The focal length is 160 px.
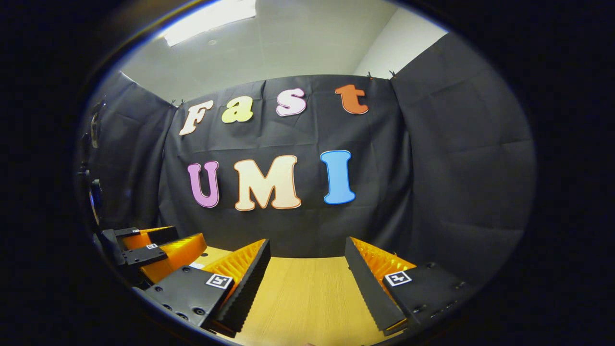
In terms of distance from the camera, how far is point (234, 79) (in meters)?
1.761

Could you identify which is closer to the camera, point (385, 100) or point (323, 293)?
point (323, 293)

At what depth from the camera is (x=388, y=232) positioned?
0.808 m

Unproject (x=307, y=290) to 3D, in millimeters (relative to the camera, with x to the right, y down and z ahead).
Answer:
(-2, 519, 463)

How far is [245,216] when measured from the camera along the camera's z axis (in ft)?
2.693

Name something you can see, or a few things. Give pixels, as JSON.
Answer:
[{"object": "bright light panel", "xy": [211, 21]}]

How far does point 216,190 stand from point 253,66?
7.359ft

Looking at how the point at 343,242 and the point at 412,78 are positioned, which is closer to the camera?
the point at 412,78

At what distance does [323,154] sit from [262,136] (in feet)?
1.181

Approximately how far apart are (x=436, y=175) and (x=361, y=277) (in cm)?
74.5

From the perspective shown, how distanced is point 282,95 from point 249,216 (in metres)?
0.829

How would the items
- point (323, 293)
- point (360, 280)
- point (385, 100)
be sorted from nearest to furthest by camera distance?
1. point (360, 280)
2. point (323, 293)
3. point (385, 100)

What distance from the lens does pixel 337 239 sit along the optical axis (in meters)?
0.816

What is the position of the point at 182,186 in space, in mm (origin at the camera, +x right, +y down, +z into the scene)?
(-846, 71, 783)

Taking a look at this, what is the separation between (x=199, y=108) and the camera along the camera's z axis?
0.768 meters

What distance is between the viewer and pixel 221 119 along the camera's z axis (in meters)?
0.779

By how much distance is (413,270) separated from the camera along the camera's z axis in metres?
0.062

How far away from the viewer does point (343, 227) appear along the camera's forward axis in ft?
2.668
